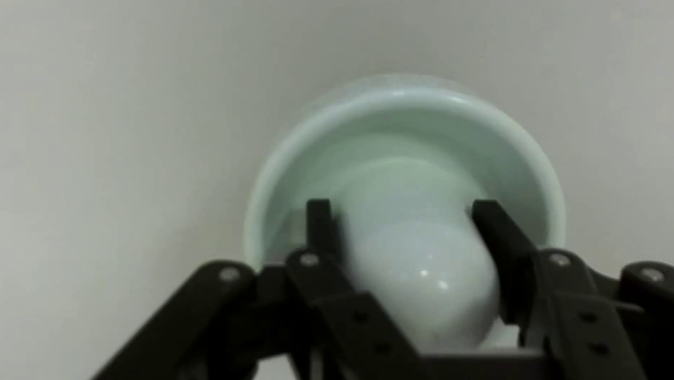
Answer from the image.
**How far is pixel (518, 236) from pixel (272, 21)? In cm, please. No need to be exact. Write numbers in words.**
Fourteen centimetres

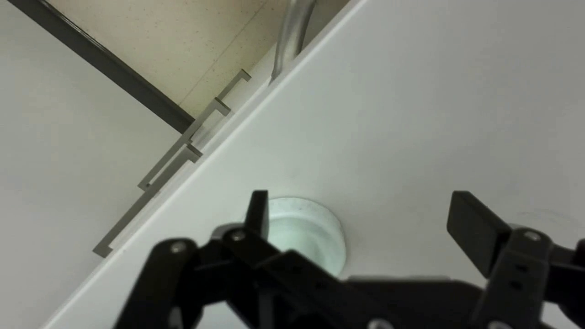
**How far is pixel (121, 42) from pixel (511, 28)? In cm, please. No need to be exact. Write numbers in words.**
One hundred ten centimetres

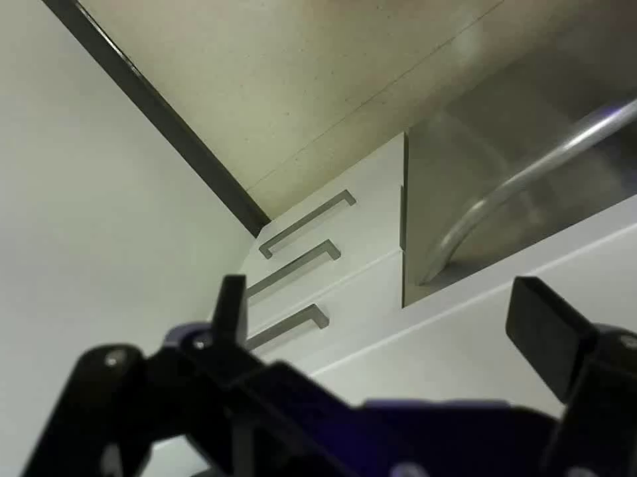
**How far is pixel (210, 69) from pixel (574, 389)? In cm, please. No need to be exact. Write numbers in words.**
One hundred twenty-two centimetres

